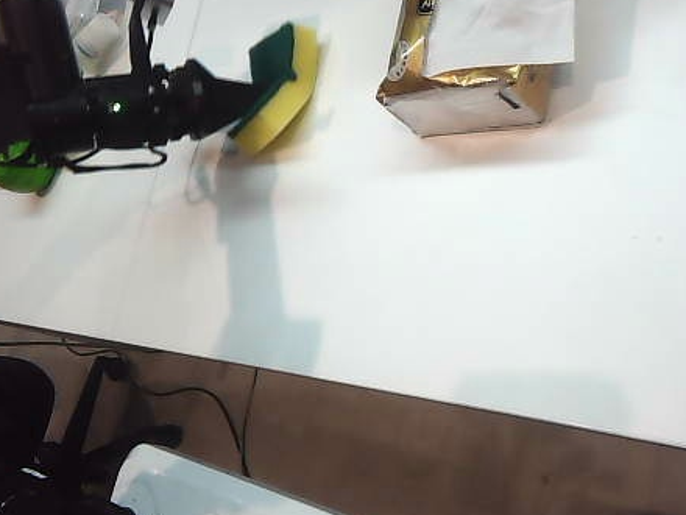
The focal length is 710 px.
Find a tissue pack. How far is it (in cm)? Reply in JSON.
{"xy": [476, 97], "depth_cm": 41.7}
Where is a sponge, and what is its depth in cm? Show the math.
Pixel: (286, 58)
Opposite edges: (261, 150), (292, 26)
Size in pixels = √((292 − 261)² + (150 − 26)²) = 128 px
Real size ≈ 10.5 cm
Distance from the camera = focal length × real size / size in pixels = 710 × 10.5 / 128 = 58.2 cm
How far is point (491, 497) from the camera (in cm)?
127.6
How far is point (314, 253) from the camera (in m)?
0.543
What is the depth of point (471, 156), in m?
0.462
